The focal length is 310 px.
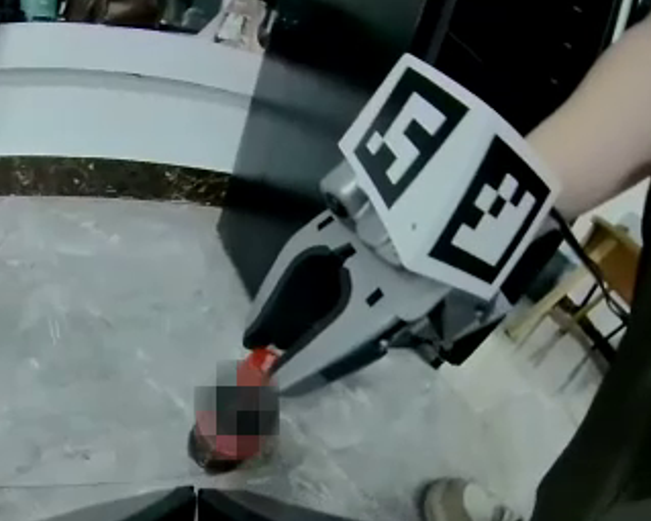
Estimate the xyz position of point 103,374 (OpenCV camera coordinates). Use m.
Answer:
(-0.252, 0.128, 0.276)

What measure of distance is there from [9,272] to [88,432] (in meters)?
0.330

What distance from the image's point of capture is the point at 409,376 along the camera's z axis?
0.578 meters

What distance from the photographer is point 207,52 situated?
61.2 cm

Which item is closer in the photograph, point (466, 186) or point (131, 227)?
point (466, 186)

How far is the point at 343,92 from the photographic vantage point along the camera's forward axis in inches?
14.60

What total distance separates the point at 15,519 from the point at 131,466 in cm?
12.5

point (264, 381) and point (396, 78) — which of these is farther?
point (264, 381)

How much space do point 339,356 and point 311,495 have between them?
239mm

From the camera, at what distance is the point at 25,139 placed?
0.470 m

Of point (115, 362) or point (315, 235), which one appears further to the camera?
point (115, 362)

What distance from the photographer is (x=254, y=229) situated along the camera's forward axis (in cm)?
54.0

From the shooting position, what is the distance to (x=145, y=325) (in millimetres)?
373

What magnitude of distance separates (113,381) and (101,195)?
56.5 centimetres

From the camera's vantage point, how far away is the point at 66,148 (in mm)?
536

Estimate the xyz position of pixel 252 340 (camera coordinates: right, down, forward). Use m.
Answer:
(-0.052, 0.059, 0.222)

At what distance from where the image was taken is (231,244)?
618 mm

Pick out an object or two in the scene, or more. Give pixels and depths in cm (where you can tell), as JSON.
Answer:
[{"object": "bottle", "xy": [233, 425], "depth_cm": 20.4}, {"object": "white counter", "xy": [15, 68]}]
